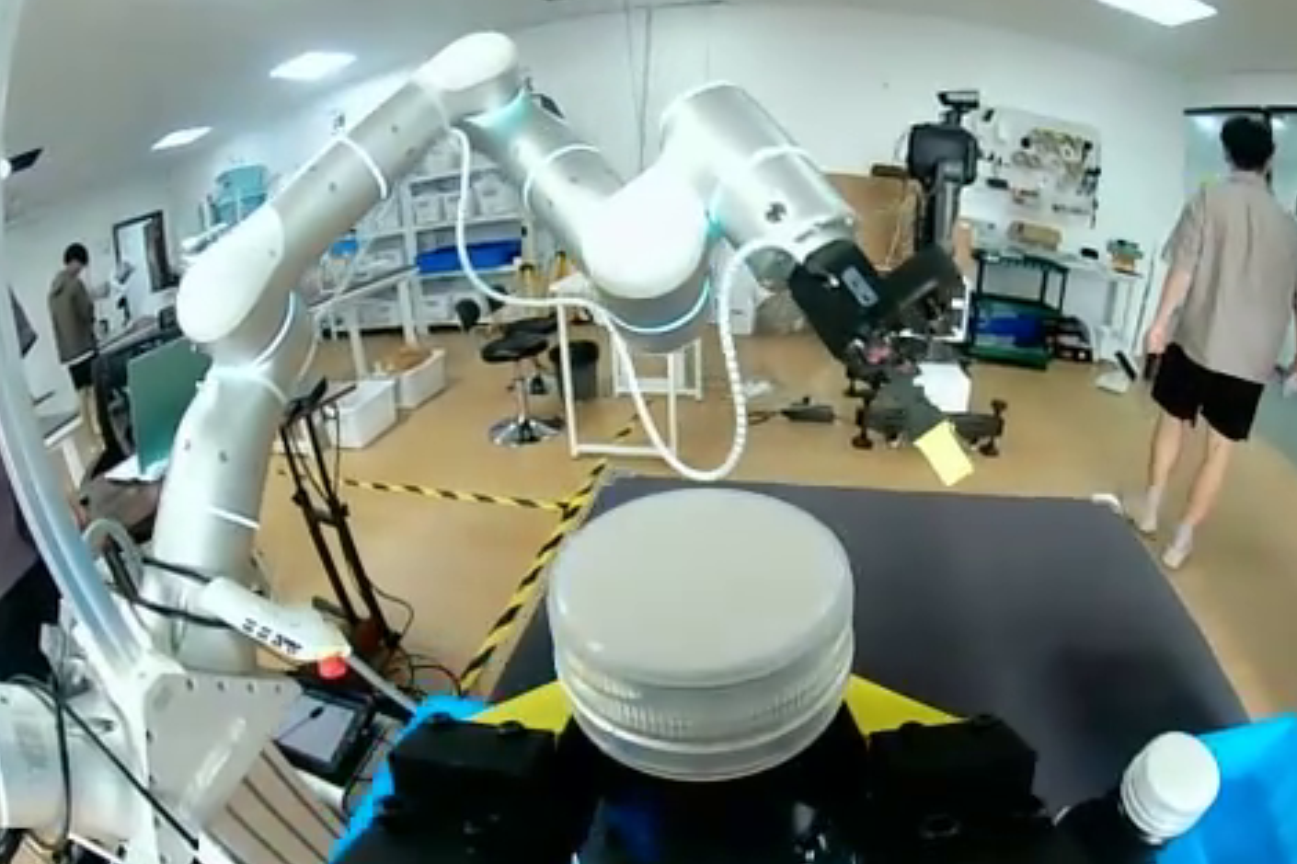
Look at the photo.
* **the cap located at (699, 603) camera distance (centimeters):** 7.5
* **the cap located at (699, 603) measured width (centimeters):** 4.0
